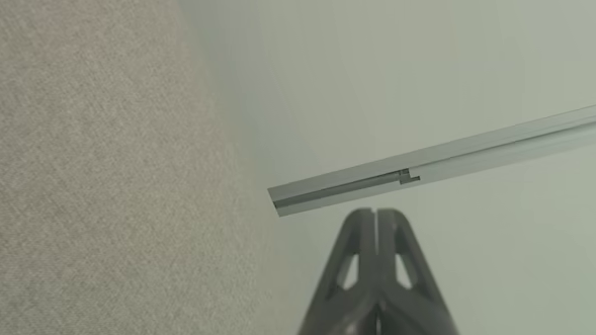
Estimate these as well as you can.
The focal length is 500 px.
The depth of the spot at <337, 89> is 76 cm.
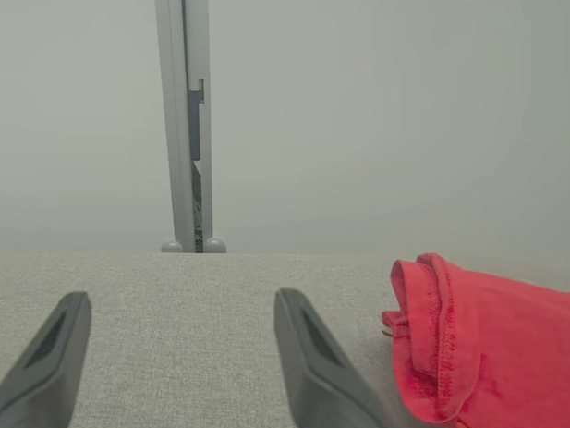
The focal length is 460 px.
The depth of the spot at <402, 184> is 78 cm.
